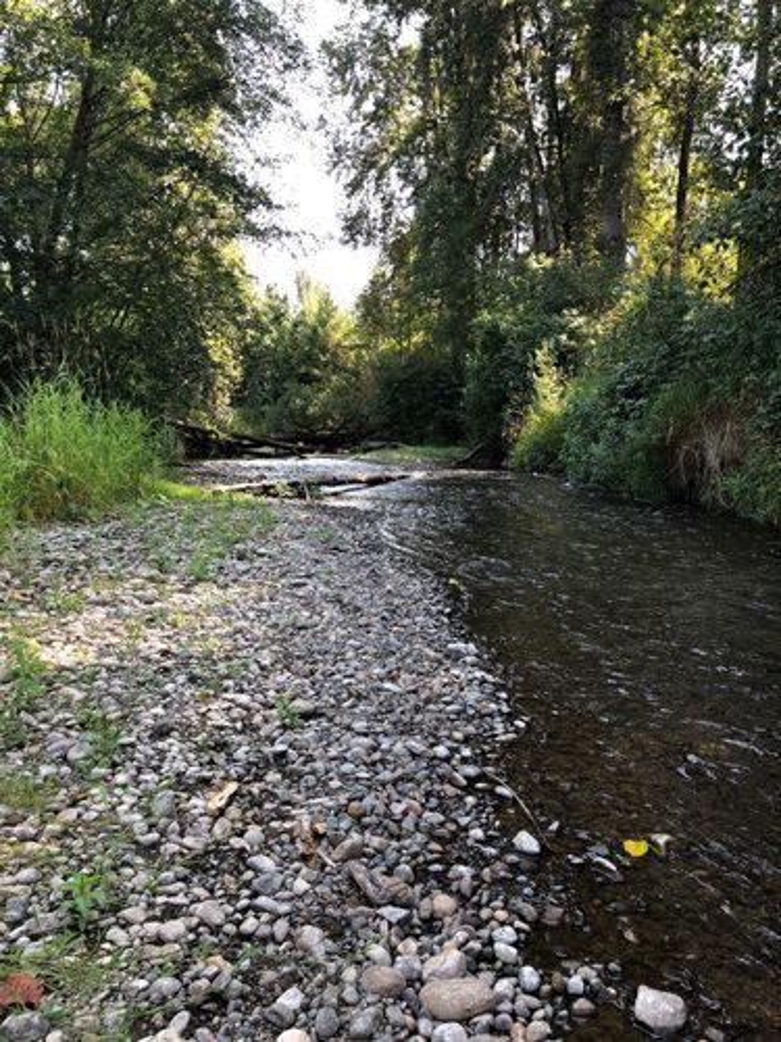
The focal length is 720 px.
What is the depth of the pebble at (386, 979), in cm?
202.9
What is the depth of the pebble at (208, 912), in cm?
223.2
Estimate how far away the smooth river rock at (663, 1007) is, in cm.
196.0
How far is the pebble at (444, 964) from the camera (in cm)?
207.6
